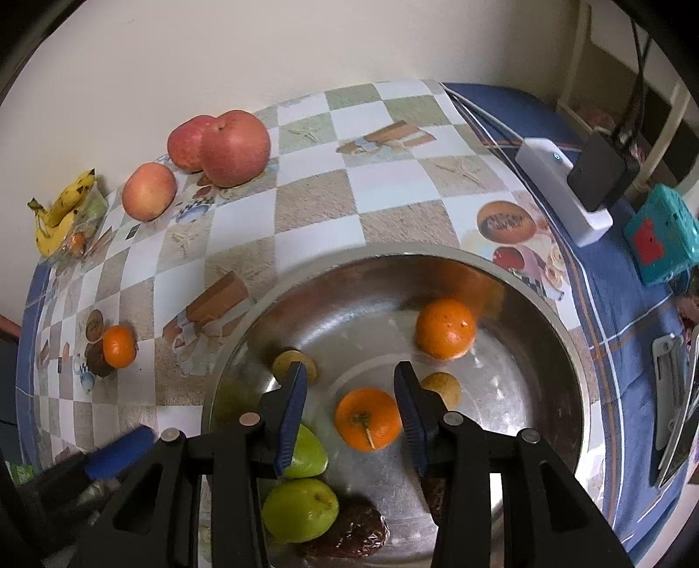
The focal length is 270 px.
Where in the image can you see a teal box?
(660, 236)

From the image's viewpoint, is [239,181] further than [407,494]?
Yes

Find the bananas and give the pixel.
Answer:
(61, 214)

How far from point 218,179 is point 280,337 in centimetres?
17.5

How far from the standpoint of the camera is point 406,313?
0.553 ft

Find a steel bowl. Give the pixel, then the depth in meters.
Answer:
[546, 315], 0.125 meters

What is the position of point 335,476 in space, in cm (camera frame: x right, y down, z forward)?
(-0.8, 11.0, 14.1)

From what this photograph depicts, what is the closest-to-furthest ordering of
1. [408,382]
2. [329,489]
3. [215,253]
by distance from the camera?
1. [408,382]
2. [329,489]
3. [215,253]

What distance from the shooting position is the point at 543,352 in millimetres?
129

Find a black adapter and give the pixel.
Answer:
(603,171)

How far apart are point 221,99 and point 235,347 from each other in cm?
35.0

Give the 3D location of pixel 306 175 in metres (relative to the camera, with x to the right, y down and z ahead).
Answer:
(-0.038, -0.114, 0.226)

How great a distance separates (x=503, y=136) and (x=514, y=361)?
0.819ft

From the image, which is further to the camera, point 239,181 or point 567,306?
point 239,181

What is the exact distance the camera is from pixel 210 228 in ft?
0.720

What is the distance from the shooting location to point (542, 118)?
0.788 ft

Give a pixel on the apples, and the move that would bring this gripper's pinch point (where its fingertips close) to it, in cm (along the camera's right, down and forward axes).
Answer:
(234, 147), offset (-10.3, -17.4, 6.8)

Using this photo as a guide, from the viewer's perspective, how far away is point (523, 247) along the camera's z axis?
16.6cm

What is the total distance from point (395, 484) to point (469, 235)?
0.573 feet

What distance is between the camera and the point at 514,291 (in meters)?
0.136

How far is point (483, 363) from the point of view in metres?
0.151

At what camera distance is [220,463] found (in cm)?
5.6
